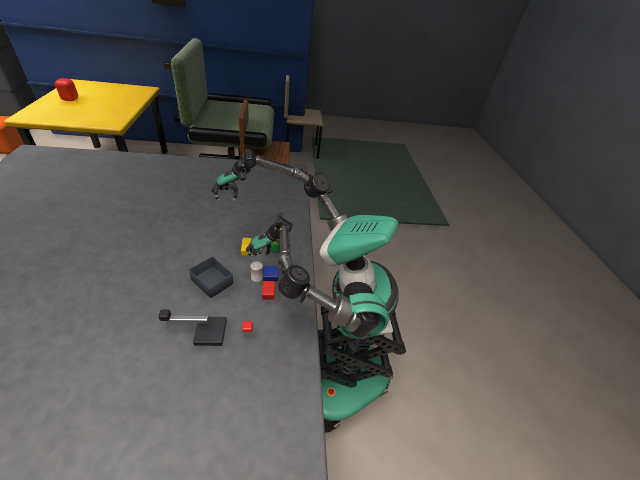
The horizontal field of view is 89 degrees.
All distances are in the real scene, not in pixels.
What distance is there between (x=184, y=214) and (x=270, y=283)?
2.602 ft

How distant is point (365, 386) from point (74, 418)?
1.334 m

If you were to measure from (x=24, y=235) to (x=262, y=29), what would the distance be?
9.456 ft

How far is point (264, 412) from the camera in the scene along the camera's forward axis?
1233 mm

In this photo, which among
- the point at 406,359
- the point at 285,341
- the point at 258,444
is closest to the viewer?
the point at 258,444

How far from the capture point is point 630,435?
2.079 metres

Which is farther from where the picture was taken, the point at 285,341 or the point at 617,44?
the point at 617,44

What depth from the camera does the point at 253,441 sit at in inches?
45.61

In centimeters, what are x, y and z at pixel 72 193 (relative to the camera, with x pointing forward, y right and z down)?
(205.2, -154.6, -29.0)

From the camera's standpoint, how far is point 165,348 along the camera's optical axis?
137.5cm

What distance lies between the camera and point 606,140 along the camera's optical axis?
11.101 ft

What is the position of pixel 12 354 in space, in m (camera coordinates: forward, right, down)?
(1.286, -1.203, 0.448)

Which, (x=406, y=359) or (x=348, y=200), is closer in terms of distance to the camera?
(x=406, y=359)

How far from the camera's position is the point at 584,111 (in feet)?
11.961

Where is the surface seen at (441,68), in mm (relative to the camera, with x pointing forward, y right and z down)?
(5075, 1877, -2649)

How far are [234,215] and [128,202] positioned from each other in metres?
0.660

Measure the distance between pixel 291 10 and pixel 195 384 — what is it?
3519 millimetres

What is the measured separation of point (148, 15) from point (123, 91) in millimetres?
779

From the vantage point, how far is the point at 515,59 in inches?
188.24

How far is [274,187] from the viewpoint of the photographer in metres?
2.357

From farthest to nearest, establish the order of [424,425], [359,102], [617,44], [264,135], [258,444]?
[359,102] → [617,44] → [264,135] → [424,425] → [258,444]

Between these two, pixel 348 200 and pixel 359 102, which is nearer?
pixel 348 200

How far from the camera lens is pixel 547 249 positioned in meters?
3.419
